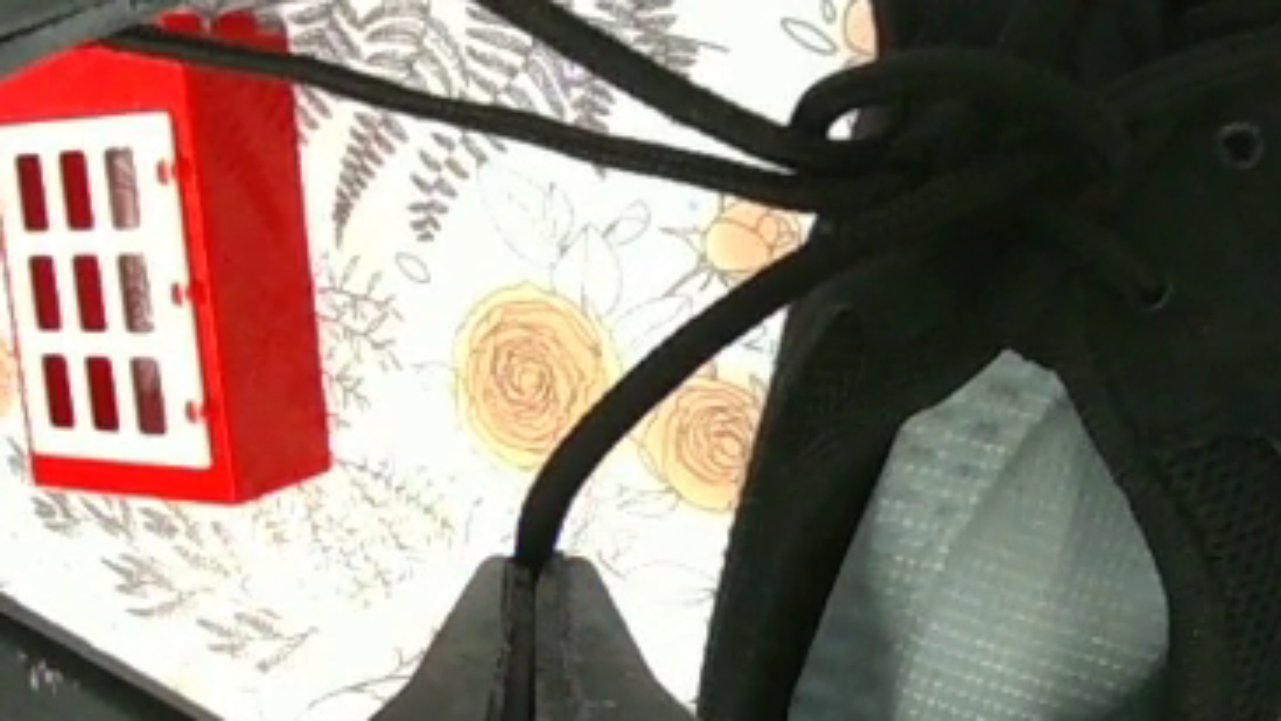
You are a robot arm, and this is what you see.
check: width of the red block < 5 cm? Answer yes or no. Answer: No
